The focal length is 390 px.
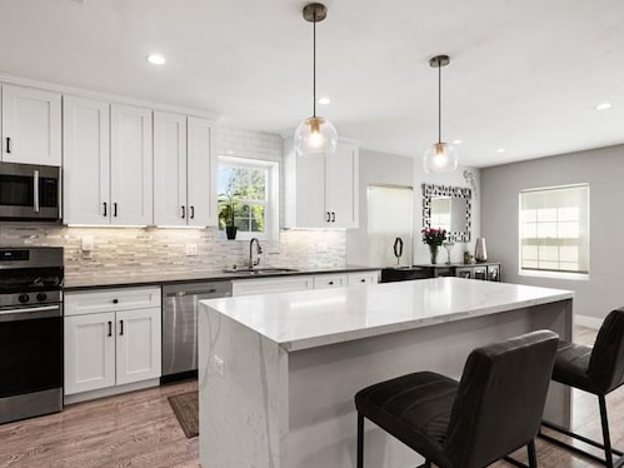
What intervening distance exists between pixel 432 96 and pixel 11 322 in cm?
375

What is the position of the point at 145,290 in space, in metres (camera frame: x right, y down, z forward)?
(-1.39, 0.48, 3.16)

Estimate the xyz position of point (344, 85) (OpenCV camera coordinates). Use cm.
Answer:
(26, -122, 320)

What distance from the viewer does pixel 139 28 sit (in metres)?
2.28

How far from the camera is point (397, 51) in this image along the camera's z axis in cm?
264

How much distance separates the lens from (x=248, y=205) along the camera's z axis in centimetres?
455

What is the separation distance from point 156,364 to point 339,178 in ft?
9.64

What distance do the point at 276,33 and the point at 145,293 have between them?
2232 millimetres

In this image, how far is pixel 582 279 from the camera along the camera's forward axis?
5.73 m

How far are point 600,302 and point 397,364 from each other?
5.04 meters

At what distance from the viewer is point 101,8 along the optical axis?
2078 mm

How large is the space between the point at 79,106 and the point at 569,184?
6352 millimetres

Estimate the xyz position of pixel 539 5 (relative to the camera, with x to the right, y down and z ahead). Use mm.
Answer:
(1225, -1231, 2156)

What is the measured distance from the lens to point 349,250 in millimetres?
5265

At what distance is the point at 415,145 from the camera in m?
5.35

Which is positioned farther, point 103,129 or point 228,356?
point 103,129

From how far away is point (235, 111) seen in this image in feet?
12.5

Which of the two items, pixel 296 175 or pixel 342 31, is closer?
pixel 342 31

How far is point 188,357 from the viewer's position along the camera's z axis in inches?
134

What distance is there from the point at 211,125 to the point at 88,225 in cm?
151

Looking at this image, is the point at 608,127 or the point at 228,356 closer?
the point at 228,356

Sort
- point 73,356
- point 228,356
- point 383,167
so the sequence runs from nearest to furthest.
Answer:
point 228,356
point 73,356
point 383,167

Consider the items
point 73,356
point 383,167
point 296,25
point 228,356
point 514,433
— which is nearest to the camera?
point 514,433
